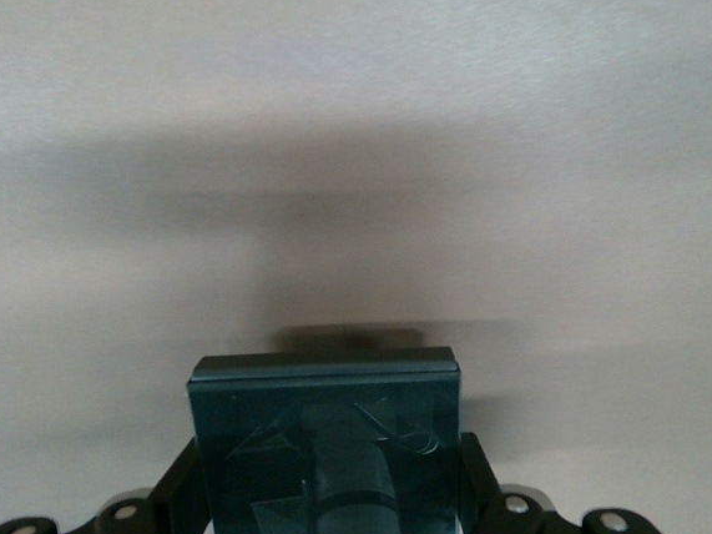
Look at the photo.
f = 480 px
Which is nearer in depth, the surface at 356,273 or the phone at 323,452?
The phone at 323,452

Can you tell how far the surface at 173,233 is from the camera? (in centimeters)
15.3 cm

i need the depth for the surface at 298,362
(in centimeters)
12.7 cm

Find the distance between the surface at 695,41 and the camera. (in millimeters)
129 mm

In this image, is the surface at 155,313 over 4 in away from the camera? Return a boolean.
True

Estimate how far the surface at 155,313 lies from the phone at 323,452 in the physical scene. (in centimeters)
7.6 cm

